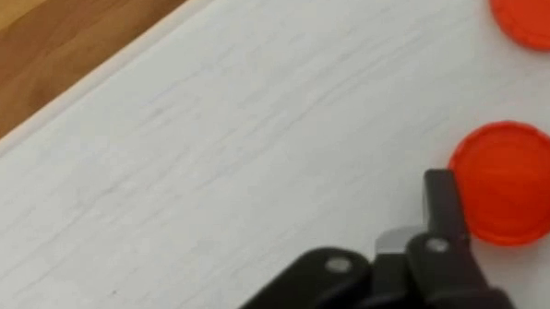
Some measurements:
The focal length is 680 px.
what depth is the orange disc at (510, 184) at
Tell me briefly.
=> Relative to the camera, the orange disc at (510, 184) sits at a depth of 16.4 centimeters.
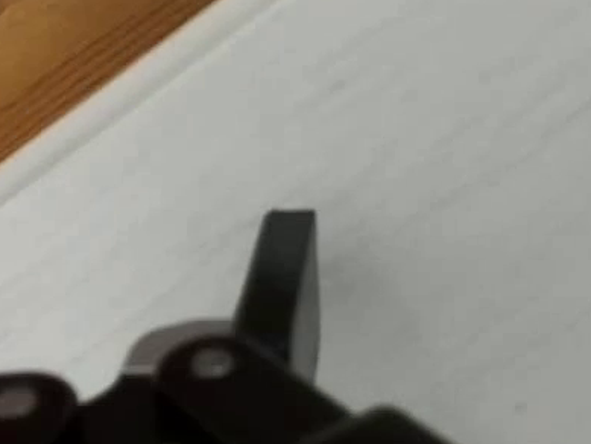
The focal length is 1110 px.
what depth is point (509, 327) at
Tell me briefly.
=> Relative to the camera, point (509, 327) sits at a depth of 16.3 centimeters.
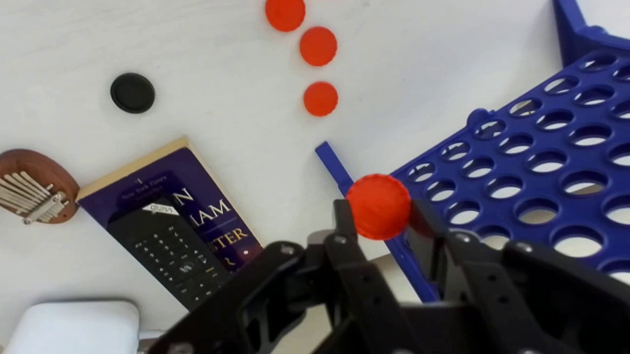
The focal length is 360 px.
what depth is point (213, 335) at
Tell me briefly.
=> Relative to the camera, point (213, 335) sits at a depth of 8.4 centimeters.
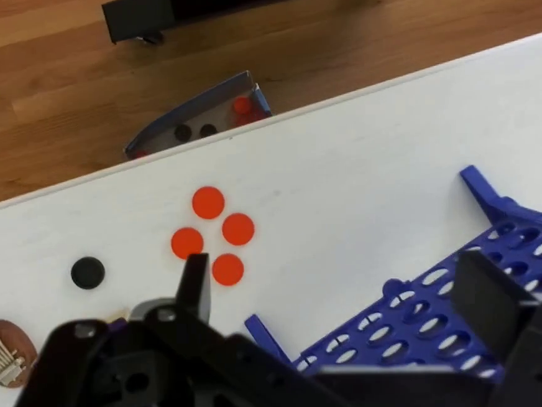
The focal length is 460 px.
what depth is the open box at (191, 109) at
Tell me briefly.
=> Relative to the camera, the open box at (191, 109) sits at a depth of 83.2 centimeters.
